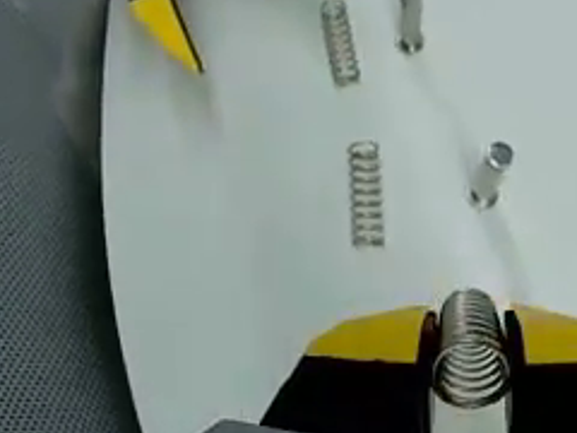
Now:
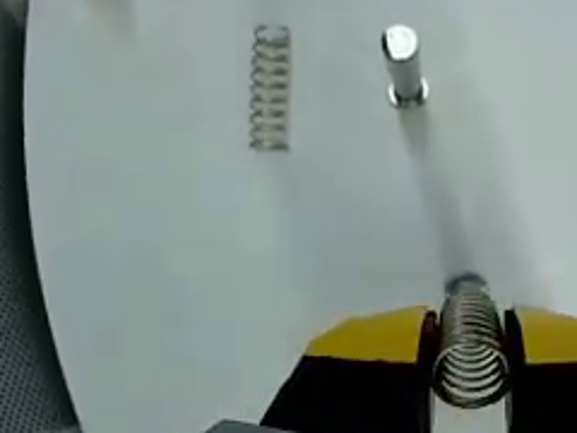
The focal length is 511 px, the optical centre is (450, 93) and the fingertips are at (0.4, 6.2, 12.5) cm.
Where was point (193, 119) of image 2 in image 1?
[294, 220]
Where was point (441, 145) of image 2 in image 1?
[513, 238]
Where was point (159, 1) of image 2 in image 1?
[242, 113]
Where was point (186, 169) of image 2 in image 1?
[290, 263]
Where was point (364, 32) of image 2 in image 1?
[441, 147]
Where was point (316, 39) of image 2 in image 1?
[400, 153]
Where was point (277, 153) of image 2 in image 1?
[376, 248]
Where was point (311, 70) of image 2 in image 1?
[398, 179]
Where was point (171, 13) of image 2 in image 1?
[264, 127]
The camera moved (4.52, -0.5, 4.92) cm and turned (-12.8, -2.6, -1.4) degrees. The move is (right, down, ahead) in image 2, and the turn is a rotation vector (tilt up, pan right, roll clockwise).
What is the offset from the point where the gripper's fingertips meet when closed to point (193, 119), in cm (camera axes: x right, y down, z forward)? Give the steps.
Match in image 1: (294, 220)
Lens distortion: too large to triangulate
Depth by eye ≈ 20.6 cm
Right of the camera ≈ -11.4 cm
Down from the camera ≈ 1.2 cm
From the fingertips = (right, down, depth) - fingertips = (-11.4, 1.2, 20.6) - (0.4, 6.2, 12.5) = (-11.8, -5.0, 8.1) cm
Between the fingers? no
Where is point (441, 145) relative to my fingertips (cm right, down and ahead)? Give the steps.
Match in image 1: (513, 238)
Lens distortion: small
With the camera's turn undone = (513, 238) rotated by (12.8, 2.6, 1.4) degrees = (532, 122)
Parallax in x = 532 - 441 = 91 px
Pixels from centre = 532 - 450 = 82 px
Depth = (focal length × move right - pixels from centre × move ahead) / parallax = (511 × 4.52 - 82 × 4.92) / 91 = (2309.72 - 403.44) / 91 = 1906.28 / 91 = 20.9 cm
Right of the camera = (x - centre x) × depth / focal length = (441 - 450) × 20.9 / 511 = -0.4 cm
Down from the camera = (y - centre y) × depth / focal length = (145 - 93) × 20.9 / 511 = 2.1 cm
From the fingertips = (right, down, depth) - fingertips = (-0.4, 2.1, 20.9) - (0.4, 6.2, 12.5) = (-0.8, -4.1, 8.4) cm
Between the fingers? no
